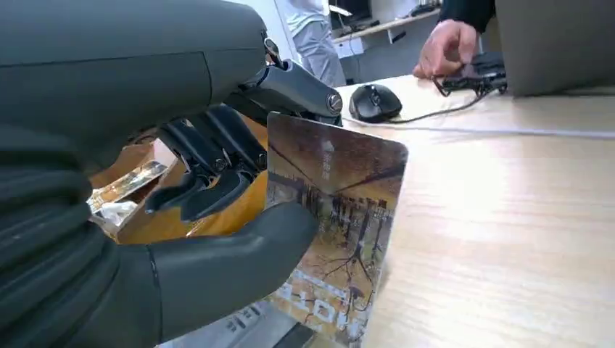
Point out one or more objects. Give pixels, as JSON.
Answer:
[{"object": "card", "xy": [334, 218]}]

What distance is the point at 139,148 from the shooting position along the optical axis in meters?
0.334
